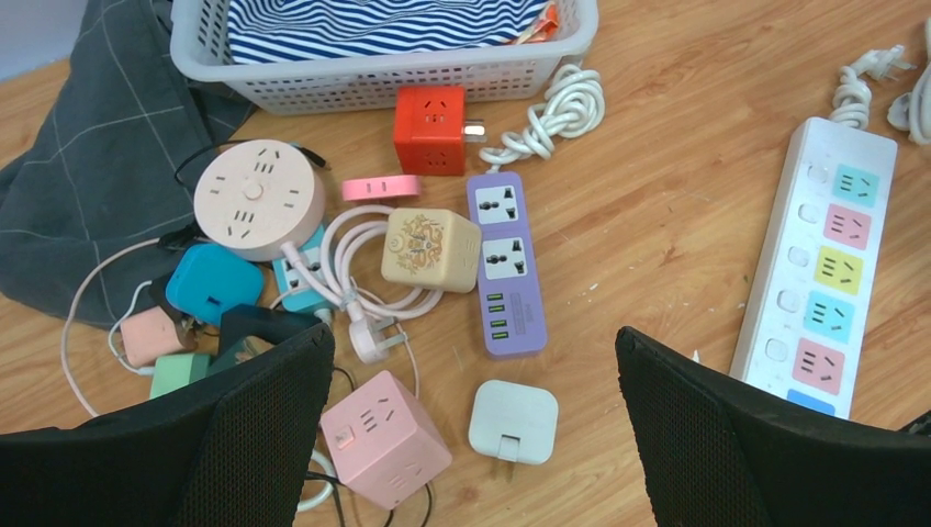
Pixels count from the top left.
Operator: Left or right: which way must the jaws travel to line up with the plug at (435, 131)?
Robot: left
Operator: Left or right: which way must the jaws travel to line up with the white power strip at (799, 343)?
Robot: right
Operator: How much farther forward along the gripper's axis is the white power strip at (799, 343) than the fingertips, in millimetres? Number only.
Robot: 110
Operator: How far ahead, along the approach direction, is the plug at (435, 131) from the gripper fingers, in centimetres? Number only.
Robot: 26.2
